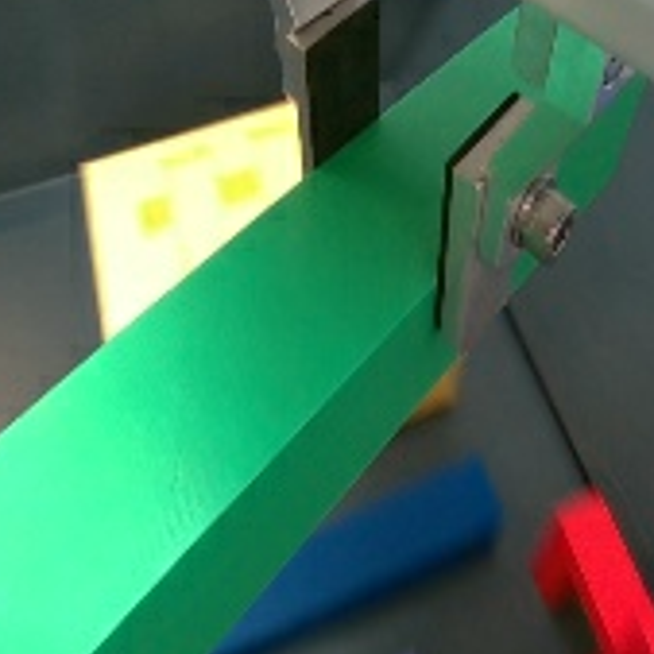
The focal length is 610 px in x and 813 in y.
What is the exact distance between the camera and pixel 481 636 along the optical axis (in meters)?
0.377

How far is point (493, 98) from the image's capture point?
6.74 inches

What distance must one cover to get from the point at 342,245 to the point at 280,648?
0.937 feet

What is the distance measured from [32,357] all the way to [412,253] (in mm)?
429

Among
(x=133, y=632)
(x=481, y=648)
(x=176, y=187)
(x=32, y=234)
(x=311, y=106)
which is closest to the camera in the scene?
(x=133, y=632)

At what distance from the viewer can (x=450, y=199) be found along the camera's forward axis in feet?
0.420

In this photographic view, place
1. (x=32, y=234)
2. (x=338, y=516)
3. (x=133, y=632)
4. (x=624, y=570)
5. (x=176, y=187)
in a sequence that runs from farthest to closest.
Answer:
1. (x=32, y=234)
2. (x=176, y=187)
3. (x=338, y=516)
4. (x=624, y=570)
5. (x=133, y=632)

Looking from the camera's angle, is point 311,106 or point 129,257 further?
point 129,257

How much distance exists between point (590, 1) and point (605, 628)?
1.024 ft

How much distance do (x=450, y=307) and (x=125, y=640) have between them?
8.6 centimetres

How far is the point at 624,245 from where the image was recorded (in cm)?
42.1

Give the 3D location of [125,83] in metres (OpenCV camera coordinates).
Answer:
(-0.177, -0.161, 0.555)

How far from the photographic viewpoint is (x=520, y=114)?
12.9cm

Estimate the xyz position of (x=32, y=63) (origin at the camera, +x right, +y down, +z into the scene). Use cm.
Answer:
(-24.2, -16.3, 52.4)

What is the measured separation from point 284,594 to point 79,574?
0.884 feet

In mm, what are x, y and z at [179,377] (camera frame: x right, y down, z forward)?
(-30, 8, 126)

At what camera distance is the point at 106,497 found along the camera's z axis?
0.369 feet

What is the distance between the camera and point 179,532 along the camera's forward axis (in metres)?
0.108

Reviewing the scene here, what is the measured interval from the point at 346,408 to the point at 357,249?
1.18 inches

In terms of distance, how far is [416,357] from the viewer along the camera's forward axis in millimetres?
147

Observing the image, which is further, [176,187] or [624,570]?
[176,187]

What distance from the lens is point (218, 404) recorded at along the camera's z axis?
12.2cm
